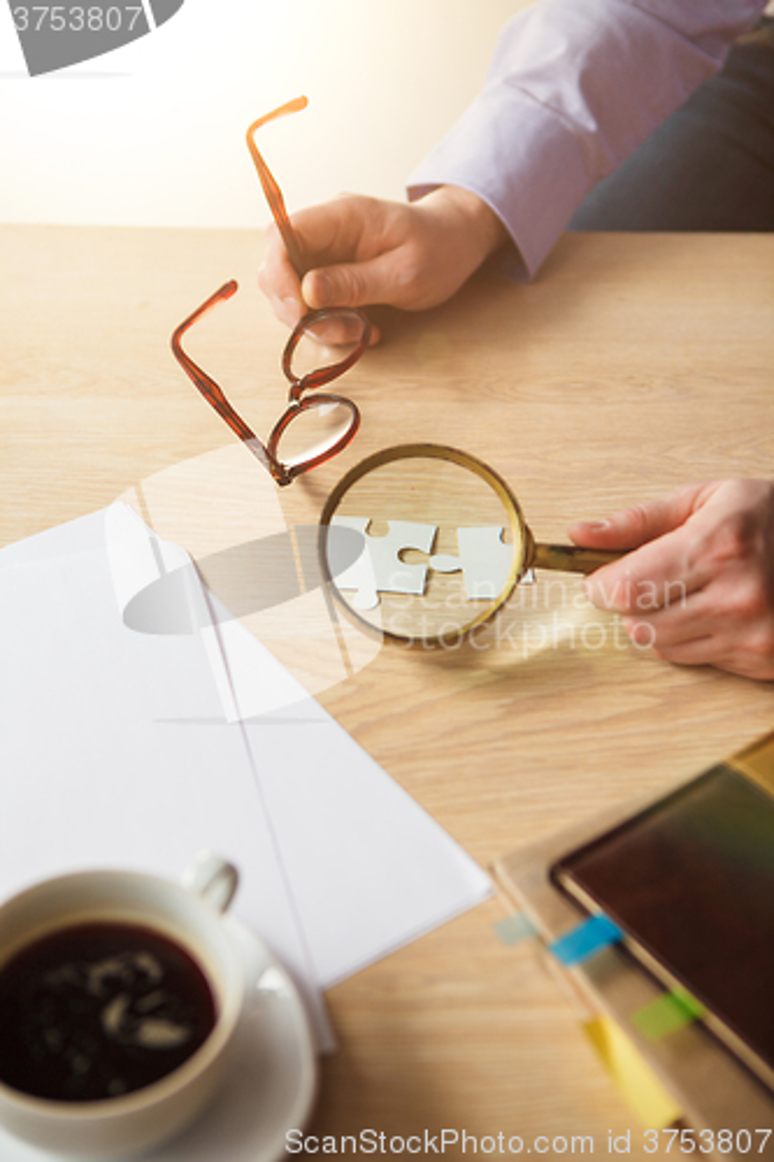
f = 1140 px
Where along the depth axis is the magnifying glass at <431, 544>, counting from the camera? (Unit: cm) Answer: 46.1 cm
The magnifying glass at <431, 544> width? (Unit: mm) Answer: 80 mm
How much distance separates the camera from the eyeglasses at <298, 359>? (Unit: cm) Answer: 54.9 cm
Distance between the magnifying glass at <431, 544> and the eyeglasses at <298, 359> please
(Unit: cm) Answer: 14.1 cm
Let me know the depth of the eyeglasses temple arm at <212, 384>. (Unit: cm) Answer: 51.1 cm
